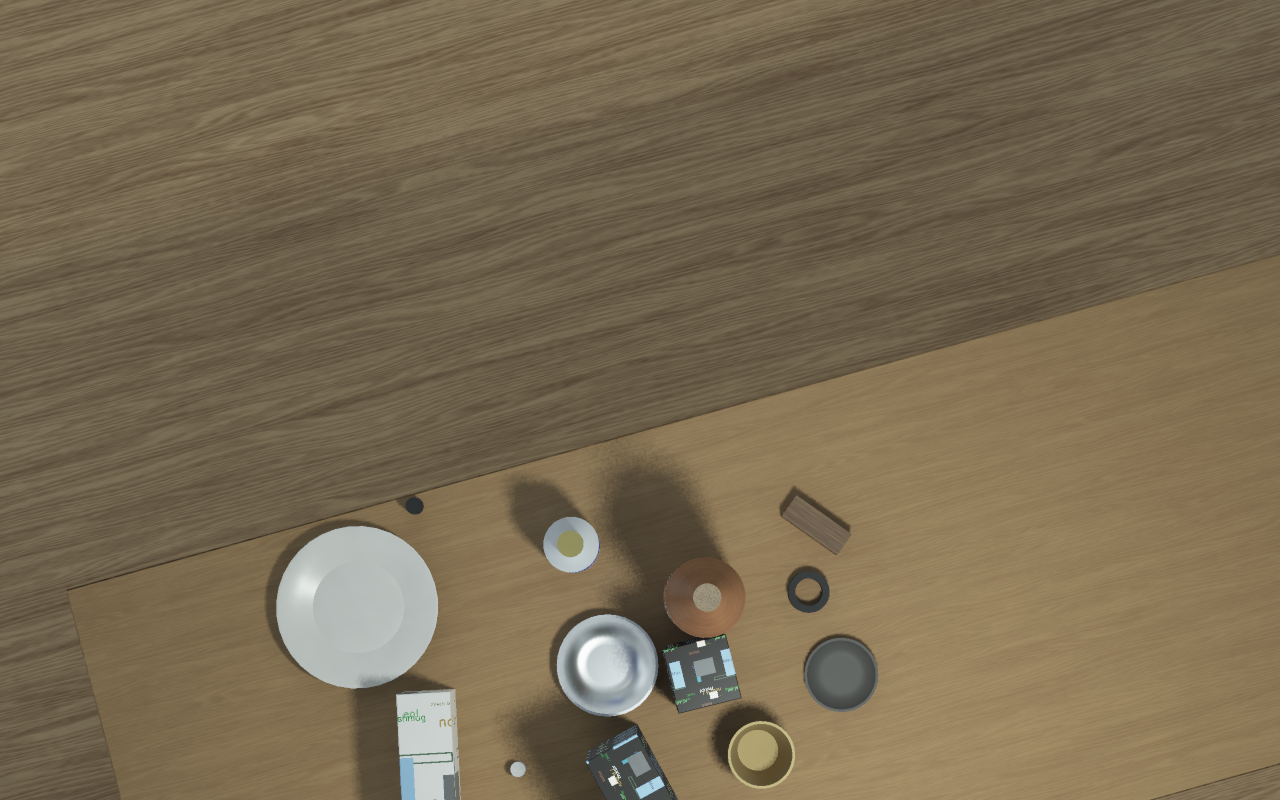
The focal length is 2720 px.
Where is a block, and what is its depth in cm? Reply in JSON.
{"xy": [816, 525], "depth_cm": 318.7}
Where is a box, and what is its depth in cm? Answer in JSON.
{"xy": [701, 672], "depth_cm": 299.5}
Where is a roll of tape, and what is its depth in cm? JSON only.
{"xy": [823, 589], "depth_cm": 318.9}
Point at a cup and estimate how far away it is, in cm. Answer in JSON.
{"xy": [761, 754], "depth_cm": 319.0}
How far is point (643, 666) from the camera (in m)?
3.19
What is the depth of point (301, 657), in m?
3.18
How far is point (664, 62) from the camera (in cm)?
420.9
